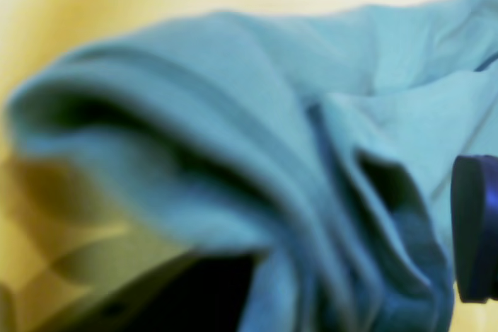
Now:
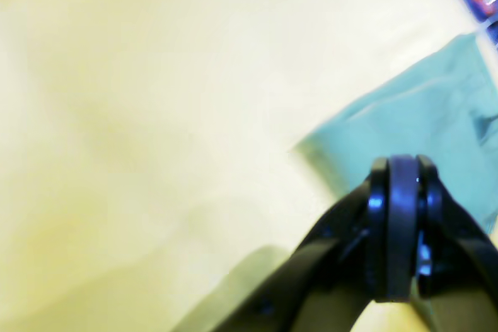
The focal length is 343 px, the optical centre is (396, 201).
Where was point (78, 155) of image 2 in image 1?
out of view
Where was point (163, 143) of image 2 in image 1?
out of view
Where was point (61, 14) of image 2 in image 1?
out of view
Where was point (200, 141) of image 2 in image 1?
out of view
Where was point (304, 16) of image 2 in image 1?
out of view
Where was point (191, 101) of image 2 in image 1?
out of view
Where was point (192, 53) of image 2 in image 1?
out of view
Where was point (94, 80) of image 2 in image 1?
out of view
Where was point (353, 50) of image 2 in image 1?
out of view
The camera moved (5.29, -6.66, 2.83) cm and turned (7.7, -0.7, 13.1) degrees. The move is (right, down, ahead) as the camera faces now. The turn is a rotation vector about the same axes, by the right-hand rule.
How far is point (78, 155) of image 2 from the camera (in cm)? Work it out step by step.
Same point in image 1: out of view, so can't triangulate
Depth by eye ≈ 12.3 cm
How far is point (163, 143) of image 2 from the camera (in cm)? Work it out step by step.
Same point in image 1: out of view, so can't triangulate
Depth by eye ≈ 14.8 cm
